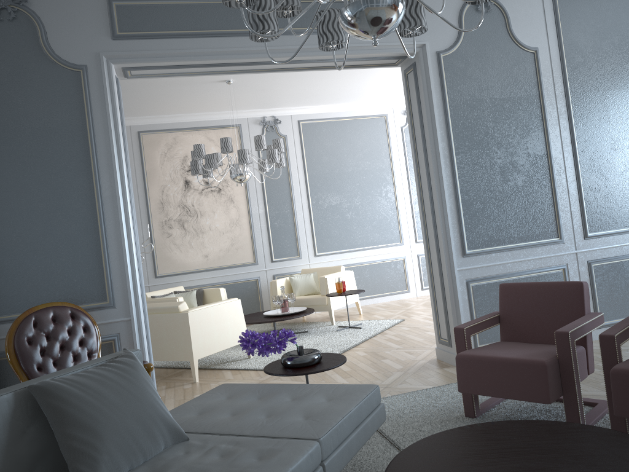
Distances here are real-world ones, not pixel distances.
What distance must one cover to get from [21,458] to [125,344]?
1.67 meters

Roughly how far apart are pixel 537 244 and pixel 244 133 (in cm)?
429

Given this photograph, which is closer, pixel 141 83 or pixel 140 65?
pixel 140 65

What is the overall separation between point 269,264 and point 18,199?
4.20 meters

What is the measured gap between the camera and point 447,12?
12.6 feet

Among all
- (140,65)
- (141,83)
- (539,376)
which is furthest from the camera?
(141,83)

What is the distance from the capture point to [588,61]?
410cm

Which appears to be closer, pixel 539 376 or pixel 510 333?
pixel 539 376

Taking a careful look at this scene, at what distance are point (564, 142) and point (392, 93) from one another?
3.43 metres

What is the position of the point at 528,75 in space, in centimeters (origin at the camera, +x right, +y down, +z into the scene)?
(156, -110, 397)

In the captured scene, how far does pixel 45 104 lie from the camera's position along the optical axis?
10.4 feet

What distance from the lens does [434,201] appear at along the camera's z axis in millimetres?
3800

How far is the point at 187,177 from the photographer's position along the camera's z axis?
6905 millimetres

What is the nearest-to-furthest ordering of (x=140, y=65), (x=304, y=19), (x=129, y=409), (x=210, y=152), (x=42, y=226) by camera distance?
1. (x=129, y=409)
2. (x=42, y=226)
3. (x=140, y=65)
4. (x=304, y=19)
5. (x=210, y=152)

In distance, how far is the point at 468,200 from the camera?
3798 millimetres

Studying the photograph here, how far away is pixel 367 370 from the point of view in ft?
13.0

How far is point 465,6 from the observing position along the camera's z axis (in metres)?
3.85

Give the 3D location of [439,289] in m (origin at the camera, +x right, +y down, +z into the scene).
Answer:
(0.89, 0.45, 3.88)

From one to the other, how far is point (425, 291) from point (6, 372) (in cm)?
564

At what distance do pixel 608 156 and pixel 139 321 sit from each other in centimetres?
354

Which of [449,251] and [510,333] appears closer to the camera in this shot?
[510,333]

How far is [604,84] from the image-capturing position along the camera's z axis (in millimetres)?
4126

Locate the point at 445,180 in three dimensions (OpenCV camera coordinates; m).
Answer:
(0.91, -0.31, 3.76)
